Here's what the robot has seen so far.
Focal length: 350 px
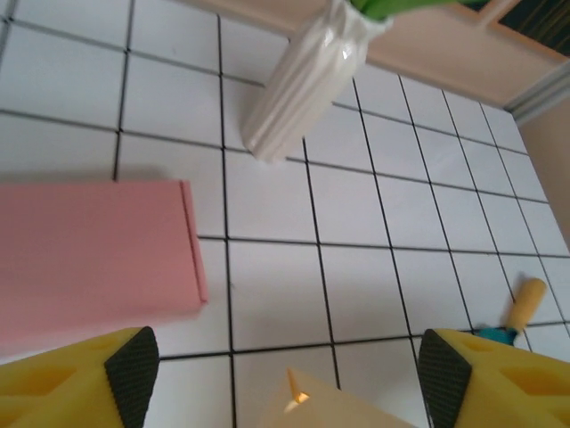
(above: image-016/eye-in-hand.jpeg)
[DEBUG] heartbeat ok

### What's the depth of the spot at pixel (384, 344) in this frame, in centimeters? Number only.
35.9

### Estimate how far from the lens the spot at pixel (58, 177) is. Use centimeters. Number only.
28.6

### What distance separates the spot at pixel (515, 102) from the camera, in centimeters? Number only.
71.9

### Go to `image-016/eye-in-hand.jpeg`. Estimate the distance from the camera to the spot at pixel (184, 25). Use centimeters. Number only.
41.0

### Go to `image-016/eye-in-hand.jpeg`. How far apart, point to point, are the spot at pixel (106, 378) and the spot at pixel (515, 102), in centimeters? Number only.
86.9

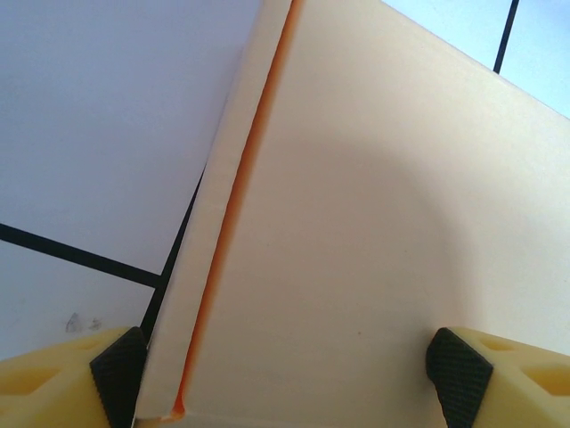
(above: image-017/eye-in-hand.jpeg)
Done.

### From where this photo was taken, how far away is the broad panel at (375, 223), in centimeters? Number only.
8.4

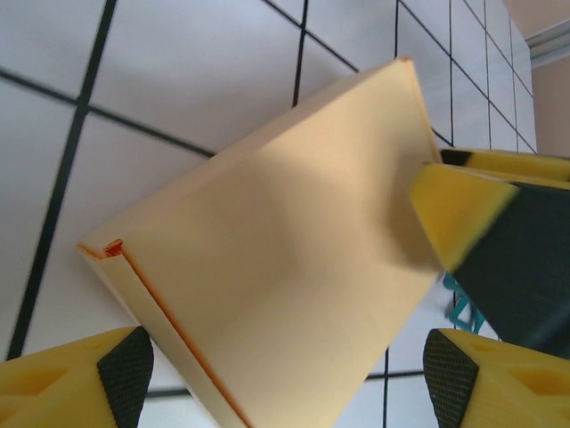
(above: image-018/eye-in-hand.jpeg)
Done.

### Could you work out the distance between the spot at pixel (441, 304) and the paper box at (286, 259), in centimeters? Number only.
21.6

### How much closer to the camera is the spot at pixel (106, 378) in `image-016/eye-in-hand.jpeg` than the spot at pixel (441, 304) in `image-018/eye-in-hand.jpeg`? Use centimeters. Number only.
21.3

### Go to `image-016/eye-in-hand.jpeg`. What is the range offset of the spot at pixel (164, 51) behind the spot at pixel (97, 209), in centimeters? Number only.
13.4

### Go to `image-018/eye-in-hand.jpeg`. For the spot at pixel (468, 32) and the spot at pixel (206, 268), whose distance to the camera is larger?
spot at pixel (468, 32)

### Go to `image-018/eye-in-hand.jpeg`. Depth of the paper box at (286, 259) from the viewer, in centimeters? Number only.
11.8

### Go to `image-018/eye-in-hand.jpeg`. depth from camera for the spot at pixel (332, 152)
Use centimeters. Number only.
13.0

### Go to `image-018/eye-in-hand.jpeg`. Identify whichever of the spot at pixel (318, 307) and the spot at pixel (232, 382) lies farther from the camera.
spot at pixel (318, 307)

